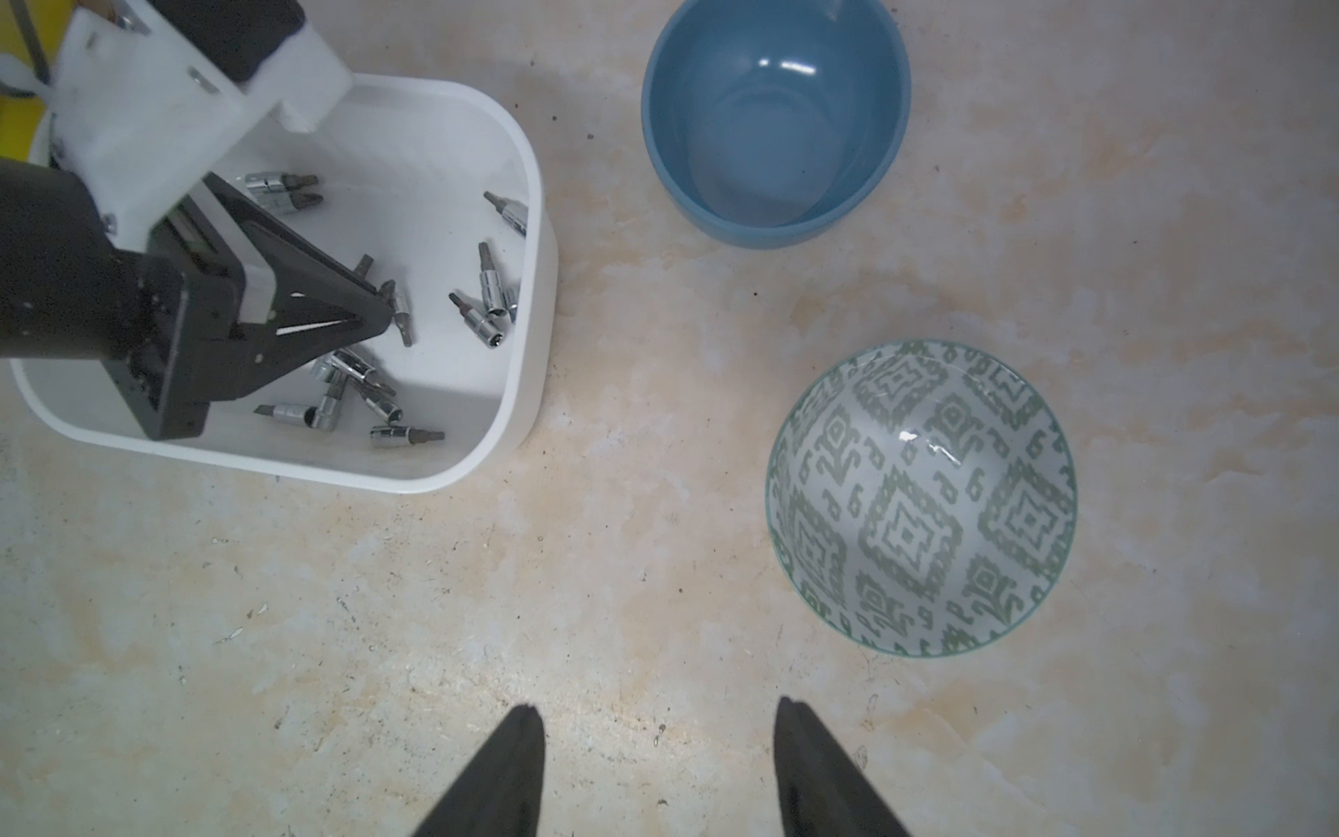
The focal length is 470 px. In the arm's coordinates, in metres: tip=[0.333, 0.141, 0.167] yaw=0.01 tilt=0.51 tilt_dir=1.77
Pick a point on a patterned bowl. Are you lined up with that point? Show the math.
Patterned bowl: at (920, 500)
Going straight down, the gripper lands at: (694, 554)
Error right in the image: about 0.109 m
Error up in the image: about 0.029 m
Image right, in the arm's axes = (cos(yaw), sin(yaw)) = (cos(0.01), sin(0.01)) = (1.000, 0.010)
Image up, in the arm's axes = (-sin(yaw), cos(yaw)) = (-0.010, 1.000)
Move = error right * image right + error up * image up = 0.109 * (1.000, 0.010) + 0.029 * (-0.010, 1.000) = (0.109, 0.030) m
Target = tip + move = (0.333, 0.141) + (0.109, 0.030) = (0.442, 0.171) m
Length of the move = sqrt(0.109^2 + 0.030^2) = 0.113 m
Lined up (within 0.02 m)? 0.113 >= 0.02, so no
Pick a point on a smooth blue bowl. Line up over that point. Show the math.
Smooth blue bowl: at (776, 124)
Going straight down, the gripper lands at: (694, 554)
Error right in the image: about 0.042 m
Error up in the image: about 0.209 m
Image right, in the arm's axes = (cos(yaw), sin(yaw)) = (cos(0.01), sin(0.01)) = (1.000, 0.010)
Image up, in the arm's axes = (-sin(yaw), cos(yaw)) = (-0.010, 1.000)
Move = error right * image right + error up * image up = 0.042 * (1.000, 0.010) + 0.209 * (-0.010, 1.000) = (0.040, 0.209) m
Target = tip + move = (0.333, 0.141) + (0.040, 0.209) = (0.373, 0.350) m
Length of the move = sqrt(0.040^2 + 0.209^2) = 0.213 m
Lined up before the move (within 0.02 m)? 0.213 >= 0.02, so no
